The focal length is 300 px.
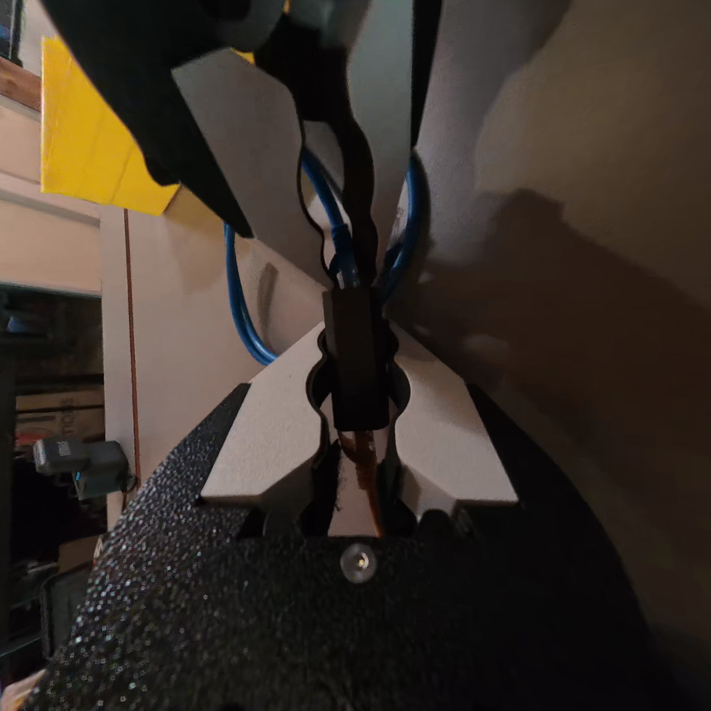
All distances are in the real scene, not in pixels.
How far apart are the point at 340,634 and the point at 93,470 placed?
0.504 m

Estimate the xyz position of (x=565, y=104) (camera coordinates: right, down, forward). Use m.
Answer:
(0.078, -0.094, 0.111)

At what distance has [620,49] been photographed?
0.102m

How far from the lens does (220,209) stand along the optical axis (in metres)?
0.082

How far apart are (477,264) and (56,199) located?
492.1 centimetres

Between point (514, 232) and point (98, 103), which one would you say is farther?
point (98, 103)

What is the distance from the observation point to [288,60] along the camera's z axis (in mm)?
87

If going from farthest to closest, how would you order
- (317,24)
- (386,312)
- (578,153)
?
(386,312), (578,153), (317,24)

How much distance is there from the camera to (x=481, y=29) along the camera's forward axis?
0.132 m

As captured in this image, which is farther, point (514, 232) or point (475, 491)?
point (514, 232)

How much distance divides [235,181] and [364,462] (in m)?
0.101

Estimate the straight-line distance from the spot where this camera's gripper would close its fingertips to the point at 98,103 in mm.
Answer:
287

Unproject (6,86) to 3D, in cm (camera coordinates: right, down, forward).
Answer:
(-261.7, -202.0, 223.9)

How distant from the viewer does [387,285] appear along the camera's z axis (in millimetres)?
151

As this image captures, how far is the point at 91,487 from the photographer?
0.397m

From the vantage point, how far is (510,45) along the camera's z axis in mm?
124

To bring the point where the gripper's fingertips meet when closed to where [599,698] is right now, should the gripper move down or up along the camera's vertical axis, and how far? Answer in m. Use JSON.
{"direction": "down", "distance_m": 0.058}

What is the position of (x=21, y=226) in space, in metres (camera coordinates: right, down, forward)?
(-3.452, -1.331, 3.085)

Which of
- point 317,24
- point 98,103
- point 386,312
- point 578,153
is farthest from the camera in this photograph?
point 98,103

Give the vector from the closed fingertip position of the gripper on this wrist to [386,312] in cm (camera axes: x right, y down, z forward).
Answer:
(1.7, -0.7, 0.6)

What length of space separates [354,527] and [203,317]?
0.237 metres

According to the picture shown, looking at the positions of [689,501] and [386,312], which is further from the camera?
[386,312]

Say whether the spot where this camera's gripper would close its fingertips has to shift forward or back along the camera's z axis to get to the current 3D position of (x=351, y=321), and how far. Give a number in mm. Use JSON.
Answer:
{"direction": "back", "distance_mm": 46}

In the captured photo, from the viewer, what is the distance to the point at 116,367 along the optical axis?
0.481 m

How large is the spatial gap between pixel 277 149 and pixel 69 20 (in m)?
0.041

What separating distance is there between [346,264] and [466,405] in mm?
77

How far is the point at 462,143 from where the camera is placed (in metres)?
0.135
